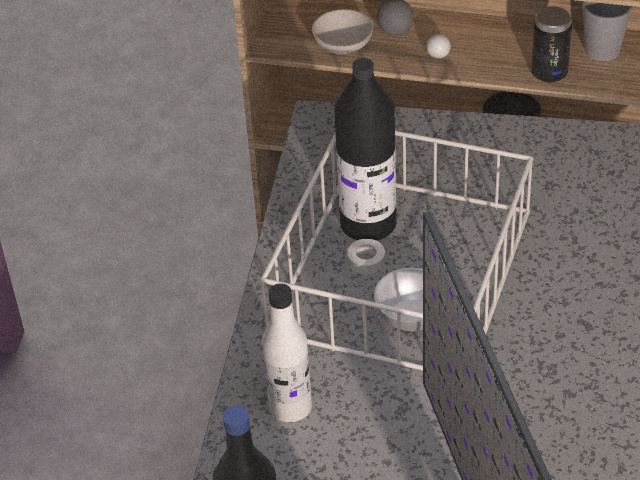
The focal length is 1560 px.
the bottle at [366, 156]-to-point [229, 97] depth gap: 1.5 metres
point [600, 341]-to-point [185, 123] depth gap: 1.4 metres
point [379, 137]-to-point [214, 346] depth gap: 0.9 metres
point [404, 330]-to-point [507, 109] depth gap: 0.7 metres
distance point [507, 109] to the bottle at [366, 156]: 0.8 metres
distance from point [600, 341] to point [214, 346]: 1.1 metres
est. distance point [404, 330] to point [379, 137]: 0.3 metres
